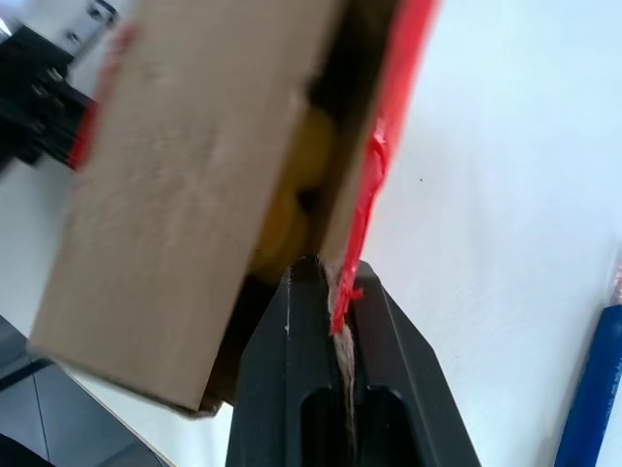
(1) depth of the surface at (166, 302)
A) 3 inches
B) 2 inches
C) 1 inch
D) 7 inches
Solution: A
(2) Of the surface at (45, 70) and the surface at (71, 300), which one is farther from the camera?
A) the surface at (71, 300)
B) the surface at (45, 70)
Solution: B
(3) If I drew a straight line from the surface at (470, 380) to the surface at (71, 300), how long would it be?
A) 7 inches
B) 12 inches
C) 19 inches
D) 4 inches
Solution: A
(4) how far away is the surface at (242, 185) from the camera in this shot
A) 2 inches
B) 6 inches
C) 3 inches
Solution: C
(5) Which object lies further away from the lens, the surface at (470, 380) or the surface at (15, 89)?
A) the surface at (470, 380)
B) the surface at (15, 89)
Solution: A
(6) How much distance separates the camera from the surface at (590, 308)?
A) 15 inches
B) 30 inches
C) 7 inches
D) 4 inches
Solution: C
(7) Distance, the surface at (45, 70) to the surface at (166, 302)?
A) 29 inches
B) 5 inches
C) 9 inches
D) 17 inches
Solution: B
